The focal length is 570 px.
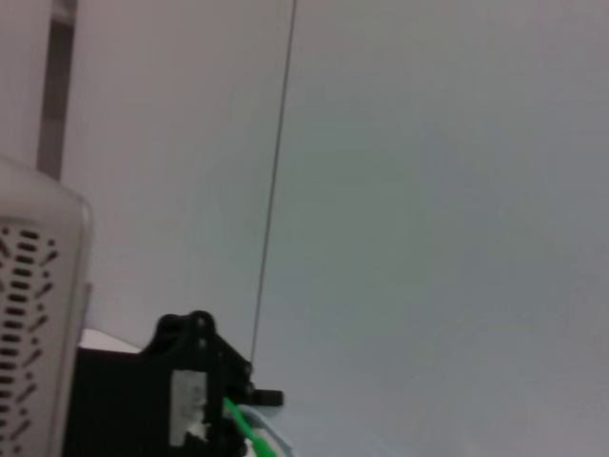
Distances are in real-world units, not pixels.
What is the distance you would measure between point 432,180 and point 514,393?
0.175m

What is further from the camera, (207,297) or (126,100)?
(126,100)

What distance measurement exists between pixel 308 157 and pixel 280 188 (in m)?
0.046

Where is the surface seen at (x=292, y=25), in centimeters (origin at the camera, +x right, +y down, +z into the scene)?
(-1.8, -20.3, 57.3)

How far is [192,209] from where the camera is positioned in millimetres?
662

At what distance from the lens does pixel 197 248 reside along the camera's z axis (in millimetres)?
656

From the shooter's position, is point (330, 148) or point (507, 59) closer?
point (507, 59)

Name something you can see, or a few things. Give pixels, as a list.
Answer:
- zipper [263, 446]

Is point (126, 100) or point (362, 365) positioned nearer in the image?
point (362, 365)

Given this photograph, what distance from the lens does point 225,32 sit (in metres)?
0.632

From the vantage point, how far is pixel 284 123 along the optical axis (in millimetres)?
574

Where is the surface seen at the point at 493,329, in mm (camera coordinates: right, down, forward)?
(139, 76, 440)

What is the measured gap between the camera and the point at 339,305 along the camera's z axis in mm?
529

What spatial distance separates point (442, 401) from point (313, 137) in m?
0.262

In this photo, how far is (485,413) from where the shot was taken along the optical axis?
0.443 metres

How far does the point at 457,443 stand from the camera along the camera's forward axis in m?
0.456

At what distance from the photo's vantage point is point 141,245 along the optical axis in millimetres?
720

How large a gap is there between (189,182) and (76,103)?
26.3 cm
